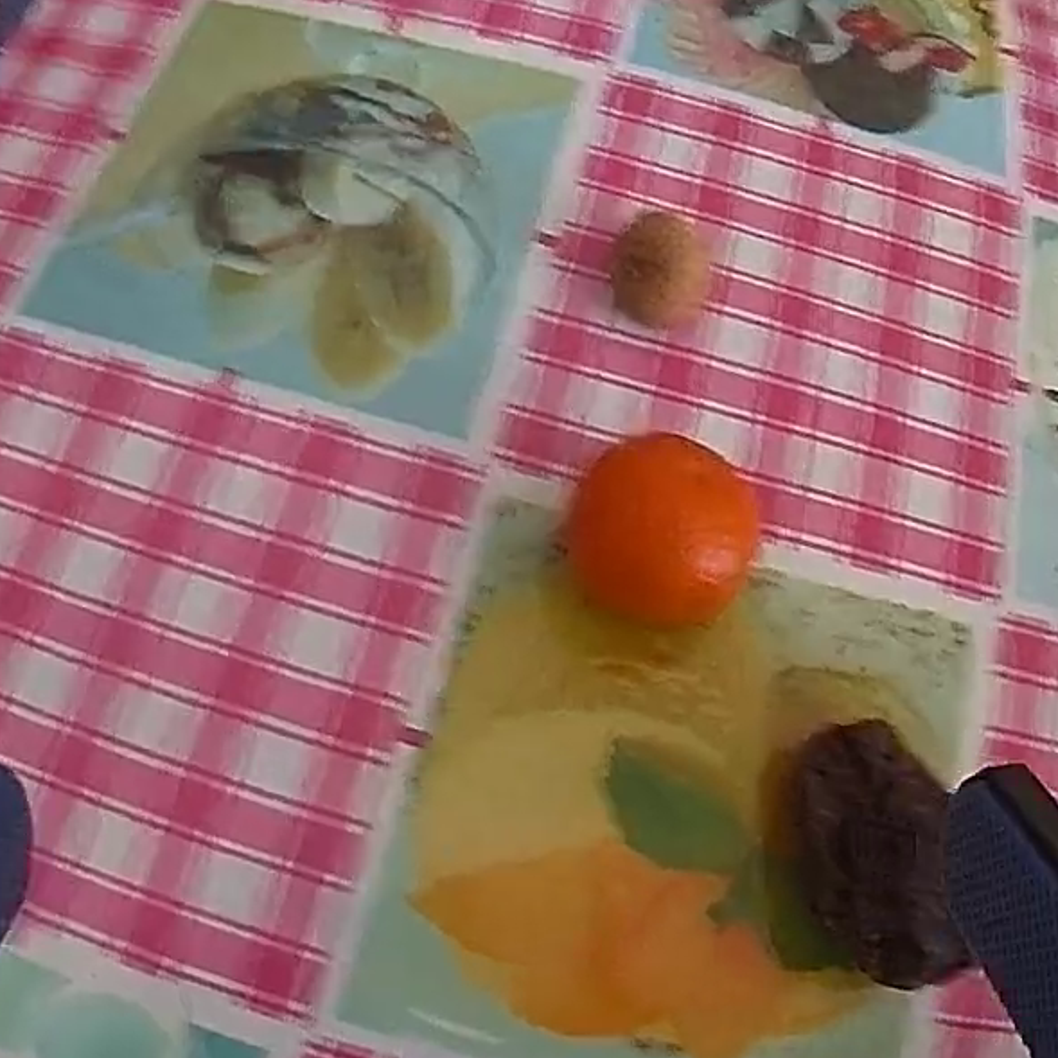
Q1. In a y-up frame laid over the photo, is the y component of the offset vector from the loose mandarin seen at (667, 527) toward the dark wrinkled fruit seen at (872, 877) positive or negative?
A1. negative

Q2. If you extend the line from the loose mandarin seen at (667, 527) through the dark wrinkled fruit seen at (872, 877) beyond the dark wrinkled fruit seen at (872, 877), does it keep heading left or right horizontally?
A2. right

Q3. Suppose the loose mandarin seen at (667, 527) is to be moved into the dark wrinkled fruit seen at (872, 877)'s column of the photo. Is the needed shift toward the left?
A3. no

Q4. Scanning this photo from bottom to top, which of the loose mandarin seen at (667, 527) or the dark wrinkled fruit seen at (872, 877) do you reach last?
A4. the loose mandarin

